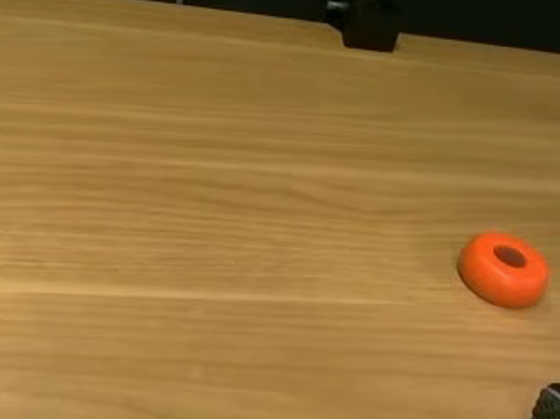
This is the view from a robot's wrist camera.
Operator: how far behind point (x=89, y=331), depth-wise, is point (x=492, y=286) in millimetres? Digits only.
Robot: 81
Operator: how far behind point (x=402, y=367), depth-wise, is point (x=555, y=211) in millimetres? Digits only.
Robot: 148
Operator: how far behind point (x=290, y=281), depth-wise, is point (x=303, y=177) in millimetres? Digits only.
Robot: 78
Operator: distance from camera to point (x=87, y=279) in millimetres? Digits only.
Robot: 310
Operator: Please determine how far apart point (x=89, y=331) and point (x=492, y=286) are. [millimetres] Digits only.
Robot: 201
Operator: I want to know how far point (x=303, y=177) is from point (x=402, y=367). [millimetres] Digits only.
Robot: 142
